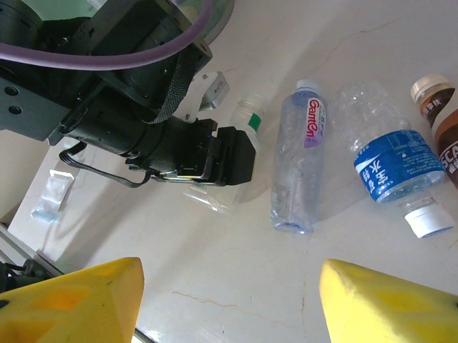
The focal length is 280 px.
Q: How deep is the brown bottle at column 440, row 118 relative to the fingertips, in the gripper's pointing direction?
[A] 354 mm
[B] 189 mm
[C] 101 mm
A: [B] 189 mm
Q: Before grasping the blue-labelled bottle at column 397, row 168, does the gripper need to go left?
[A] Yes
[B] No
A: [B] No
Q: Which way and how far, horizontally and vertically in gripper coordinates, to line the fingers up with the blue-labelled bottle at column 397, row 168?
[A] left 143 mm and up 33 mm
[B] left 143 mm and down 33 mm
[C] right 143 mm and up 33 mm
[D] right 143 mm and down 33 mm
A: [D] right 143 mm and down 33 mm
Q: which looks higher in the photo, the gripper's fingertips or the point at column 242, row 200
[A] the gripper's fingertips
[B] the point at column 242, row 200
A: [B] the point at column 242, row 200
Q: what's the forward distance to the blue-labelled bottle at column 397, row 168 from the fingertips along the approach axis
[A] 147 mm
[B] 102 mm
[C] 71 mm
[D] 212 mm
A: [A] 147 mm
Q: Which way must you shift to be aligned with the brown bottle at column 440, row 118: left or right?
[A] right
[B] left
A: [A] right
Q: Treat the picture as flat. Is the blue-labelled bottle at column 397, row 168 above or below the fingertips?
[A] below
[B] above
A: [B] above
